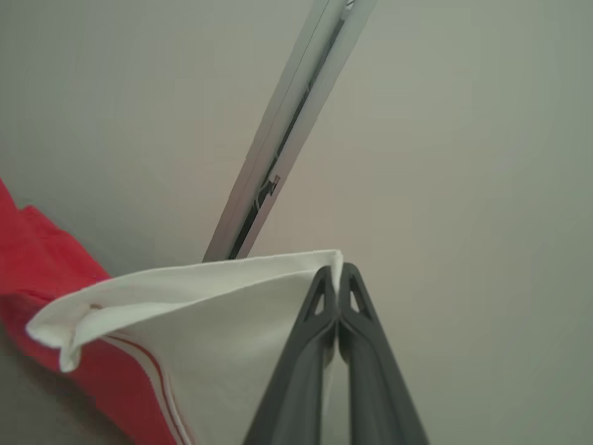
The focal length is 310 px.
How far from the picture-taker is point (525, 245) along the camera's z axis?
1.116 ft

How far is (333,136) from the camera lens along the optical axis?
1.440 feet

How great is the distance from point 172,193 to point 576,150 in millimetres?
587

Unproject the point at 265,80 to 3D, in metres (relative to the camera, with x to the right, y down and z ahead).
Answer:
(-0.043, -0.204, 0.465)

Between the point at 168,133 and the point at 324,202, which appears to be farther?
the point at 168,133

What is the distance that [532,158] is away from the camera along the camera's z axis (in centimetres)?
33.1

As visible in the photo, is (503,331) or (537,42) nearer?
(537,42)

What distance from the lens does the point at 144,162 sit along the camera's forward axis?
58.0cm

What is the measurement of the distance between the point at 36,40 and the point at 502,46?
83.6 cm

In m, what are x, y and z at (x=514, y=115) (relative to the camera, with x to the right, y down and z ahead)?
(0.255, -0.126, 0.336)

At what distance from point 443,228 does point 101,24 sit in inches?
26.30

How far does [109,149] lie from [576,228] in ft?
2.45

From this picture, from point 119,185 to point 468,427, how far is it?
713mm

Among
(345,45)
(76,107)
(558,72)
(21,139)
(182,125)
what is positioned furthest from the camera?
(21,139)

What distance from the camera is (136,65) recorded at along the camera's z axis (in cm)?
56.3

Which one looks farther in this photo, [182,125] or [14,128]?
[14,128]

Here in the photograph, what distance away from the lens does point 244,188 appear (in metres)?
0.51

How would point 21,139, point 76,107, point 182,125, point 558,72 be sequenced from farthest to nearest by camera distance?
point 21,139 > point 76,107 > point 182,125 > point 558,72

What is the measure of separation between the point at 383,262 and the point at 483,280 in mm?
133

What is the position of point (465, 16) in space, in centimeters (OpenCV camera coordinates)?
(19.8, -24.3, 35.1)

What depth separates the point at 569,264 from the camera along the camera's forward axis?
1.049ft

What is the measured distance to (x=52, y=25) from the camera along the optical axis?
64.1 cm

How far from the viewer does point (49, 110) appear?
0.67 meters
